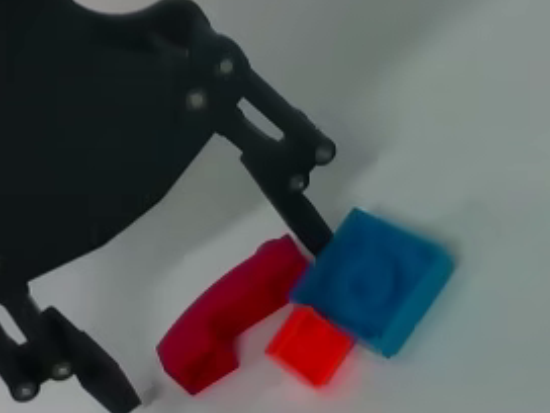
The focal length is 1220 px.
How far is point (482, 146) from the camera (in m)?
0.344
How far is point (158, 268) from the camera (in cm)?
36.5
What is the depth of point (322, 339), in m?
0.321
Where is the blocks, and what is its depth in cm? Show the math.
Position in the image: (314, 322)
Edges: (282, 327), (340, 367)
Size in pixels = √((340 − 282)² + (367 − 327)²) = 70 px
Physical size ≈ 1.9 cm
Distance = focal length × physical size / size in pixels = 1220 × 1.9 / 70 = 33.1 cm
